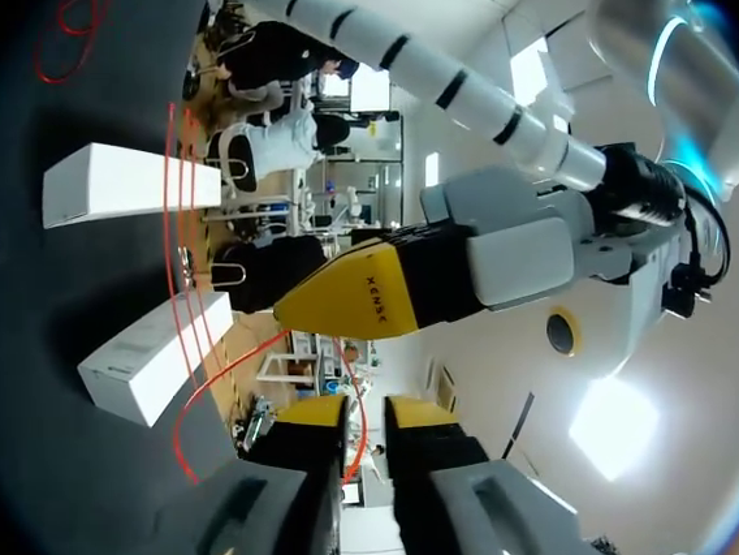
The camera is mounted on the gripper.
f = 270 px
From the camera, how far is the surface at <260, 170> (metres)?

The camera is 1.228 metres from the surface at <260, 170>.

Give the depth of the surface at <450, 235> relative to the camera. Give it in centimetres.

Estimated at 7.5 centimetres.

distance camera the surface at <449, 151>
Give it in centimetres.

About 380.1 centimetres from the camera.

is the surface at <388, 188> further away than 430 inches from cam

No

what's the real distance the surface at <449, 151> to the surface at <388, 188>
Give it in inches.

I'd say 79.4 inches.

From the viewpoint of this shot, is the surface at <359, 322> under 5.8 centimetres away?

No

